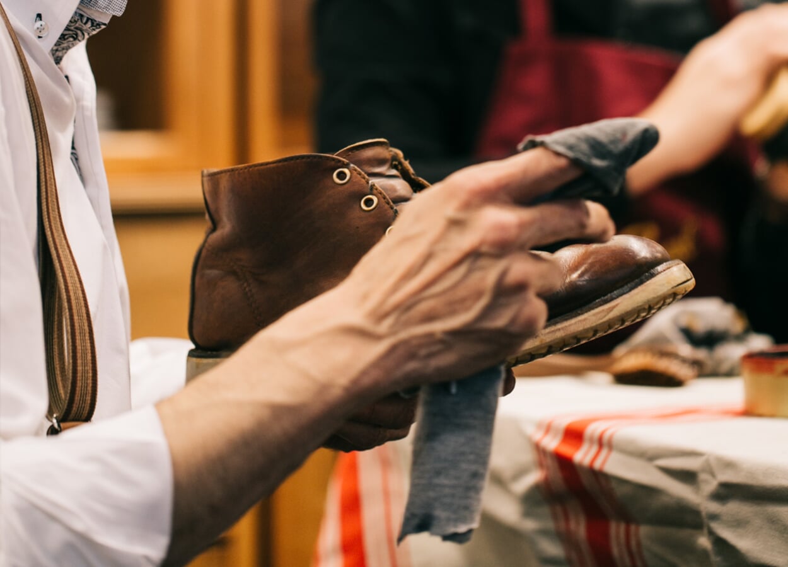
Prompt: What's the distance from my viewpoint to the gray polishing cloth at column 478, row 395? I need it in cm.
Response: About 62.5 cm

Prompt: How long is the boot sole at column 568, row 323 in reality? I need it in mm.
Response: About 292 mm

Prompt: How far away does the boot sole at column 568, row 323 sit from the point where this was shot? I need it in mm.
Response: About 705 mm

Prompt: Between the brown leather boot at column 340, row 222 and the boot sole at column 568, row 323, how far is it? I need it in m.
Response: About 0.145 m

